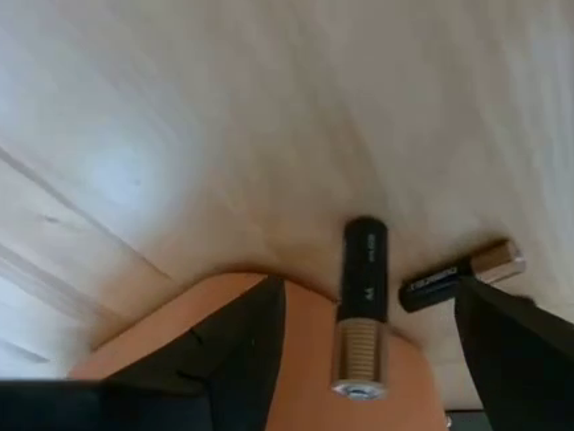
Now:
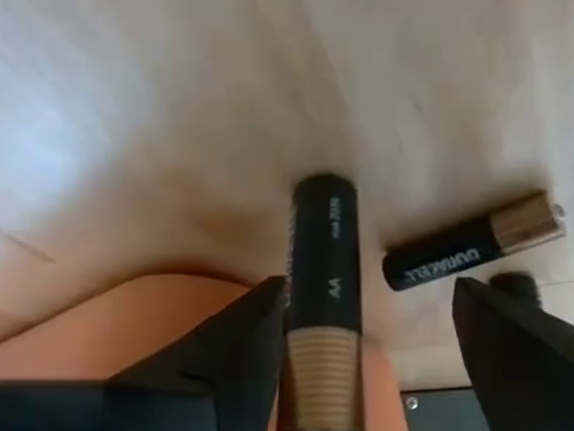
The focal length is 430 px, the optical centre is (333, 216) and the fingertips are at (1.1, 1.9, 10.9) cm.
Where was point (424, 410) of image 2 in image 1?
[457, 429]
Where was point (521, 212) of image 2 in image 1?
[491, 256]
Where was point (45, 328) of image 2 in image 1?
[141, 324]
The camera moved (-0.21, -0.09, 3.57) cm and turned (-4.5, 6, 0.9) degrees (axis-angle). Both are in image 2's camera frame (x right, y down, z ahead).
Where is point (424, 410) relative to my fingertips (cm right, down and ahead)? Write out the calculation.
In image 1: (457, 429)
Lens distortion: small
Without the rotation = (457, 429) rotated by (4.5, -6, -0.9) degrees = (409, 382)
Shift in y = 382 - 410 = -28 px
Pixels from centre = 382 - 216 = 166 px
Depth = (focal length * move down - pixels from centre * move ahead) / shift = (430 * (-0.09) - 166 * 3.57) / (-28) = (-38.7 - 592.62) / (-28) = -631.32 / (-28) = 22.5 cm
Right of the camera = (x - centre x) * depth / focal length = (424 - 333) * 22.5 / 430 = 4.8 cm
Down from the camera = (y - centre y) * depth / focal length = (410 - 216) * 22.5 / 430 = 10.2 cm
Offset = (right, down, depth) - fingertips = (4.8, 10.2, 22.5) - (1.1, 1.9, 10.9) = (3.7, 8.3, 11.6) cm
Between the fingers? no
